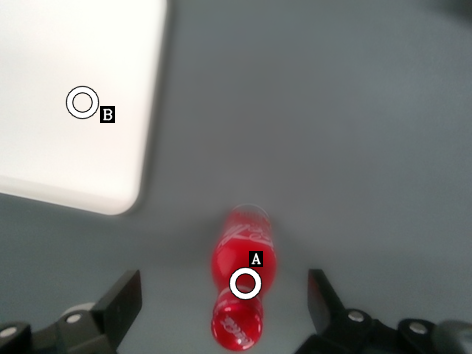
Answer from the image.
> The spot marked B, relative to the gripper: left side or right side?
Left.
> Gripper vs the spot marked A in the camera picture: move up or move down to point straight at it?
Down.
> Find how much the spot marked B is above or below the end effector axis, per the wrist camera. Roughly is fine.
0.12 m up.
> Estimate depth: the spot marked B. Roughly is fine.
0.32 m.
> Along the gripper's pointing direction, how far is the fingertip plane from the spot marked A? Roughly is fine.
0.02 m.
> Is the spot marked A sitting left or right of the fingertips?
Right.
